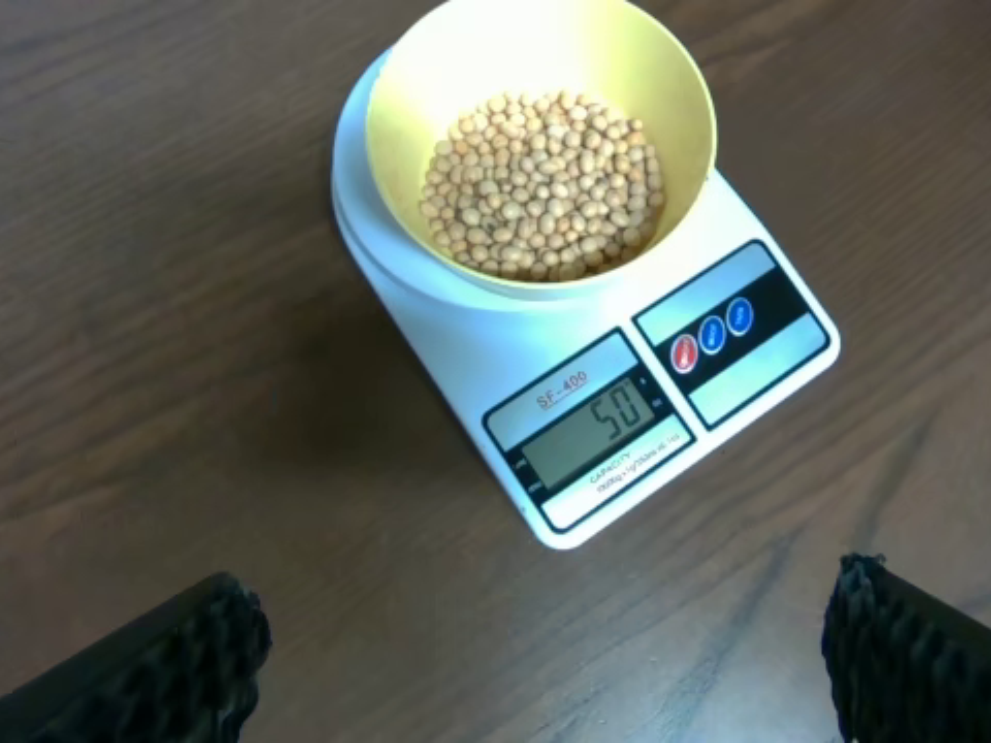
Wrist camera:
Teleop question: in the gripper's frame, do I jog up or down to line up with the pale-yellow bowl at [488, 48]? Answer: It's up in the gripper's frame.
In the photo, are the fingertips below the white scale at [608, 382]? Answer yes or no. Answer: Yes.
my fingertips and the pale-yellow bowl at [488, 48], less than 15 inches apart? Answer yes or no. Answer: yes
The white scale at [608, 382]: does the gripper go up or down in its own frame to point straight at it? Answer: It's down in the gripper's frame.
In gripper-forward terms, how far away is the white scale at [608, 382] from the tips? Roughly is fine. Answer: 7 inches more.
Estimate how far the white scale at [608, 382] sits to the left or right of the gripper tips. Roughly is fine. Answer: 1 inch right, roughly.
